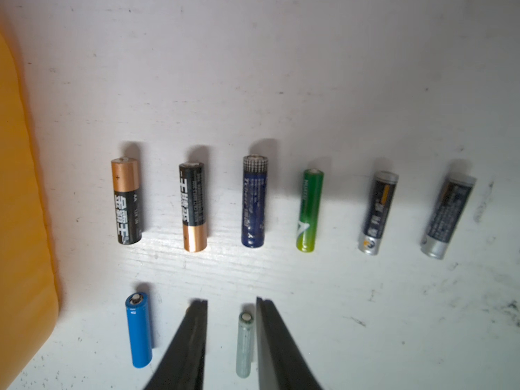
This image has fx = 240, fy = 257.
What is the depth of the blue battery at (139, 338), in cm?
17.2
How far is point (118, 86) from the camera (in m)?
0.131
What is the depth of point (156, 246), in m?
0.154
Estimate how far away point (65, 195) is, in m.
0.153
